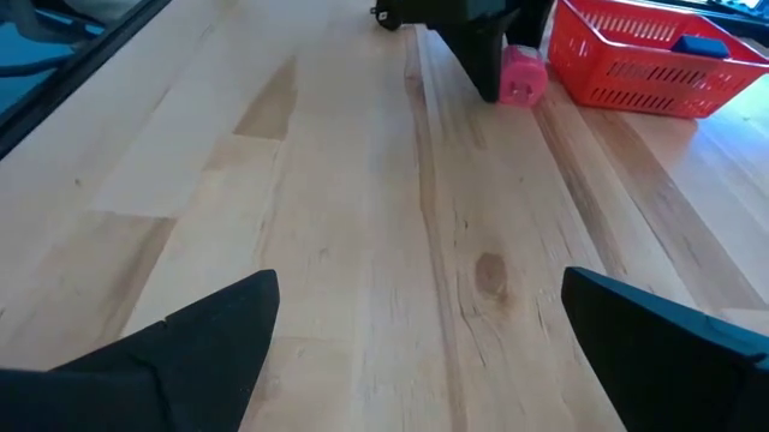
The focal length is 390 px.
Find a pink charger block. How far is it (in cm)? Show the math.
Location: (524, 72)
Edge pixels: (521, 106), (526, 47)
Span in the image = sqrt((526 - 521)^2 + (106 - 47)^2) = 59 px
True span: about 4.6 cm
Distance = focal length * true span / span in the image = 390 * 4.6 / 59 = 30.4 cm
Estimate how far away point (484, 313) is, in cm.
17.8
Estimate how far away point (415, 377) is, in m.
0.15
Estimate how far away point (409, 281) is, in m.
0.18
